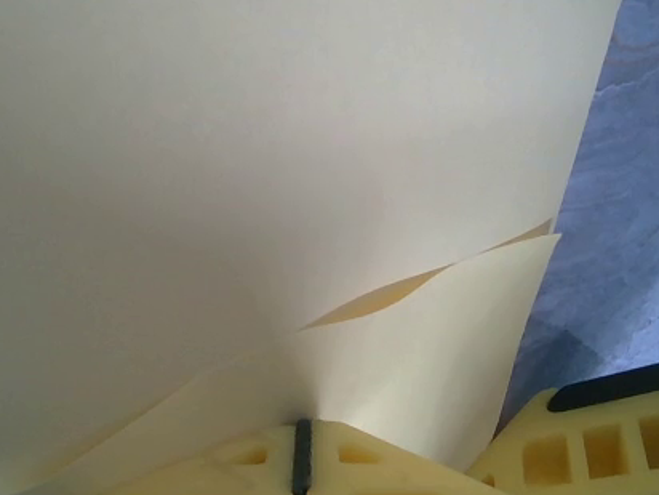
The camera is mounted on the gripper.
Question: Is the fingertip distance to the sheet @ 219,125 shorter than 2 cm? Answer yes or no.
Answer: No

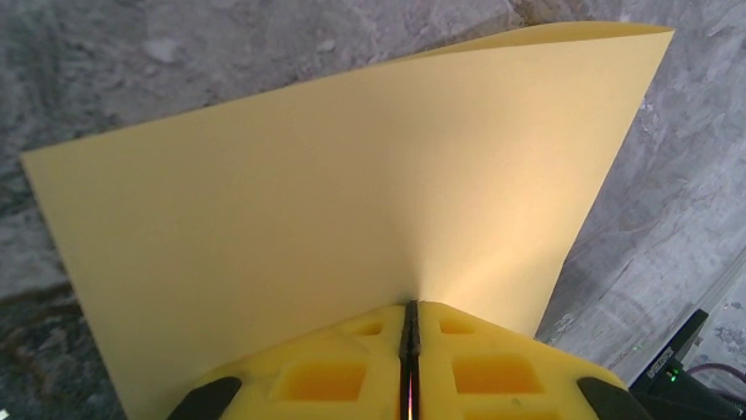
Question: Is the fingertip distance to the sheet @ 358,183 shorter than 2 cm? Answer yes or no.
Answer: No

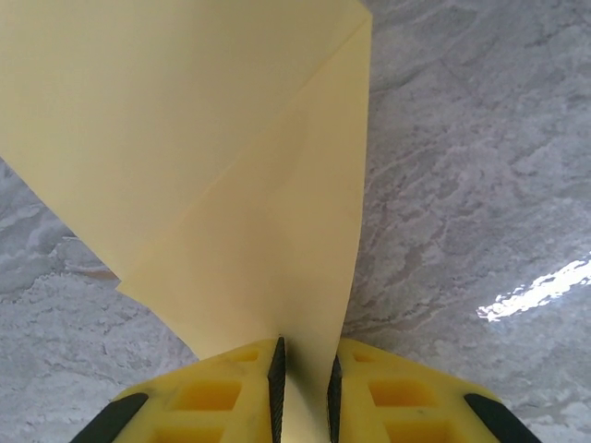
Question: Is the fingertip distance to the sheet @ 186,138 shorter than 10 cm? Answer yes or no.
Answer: Yes

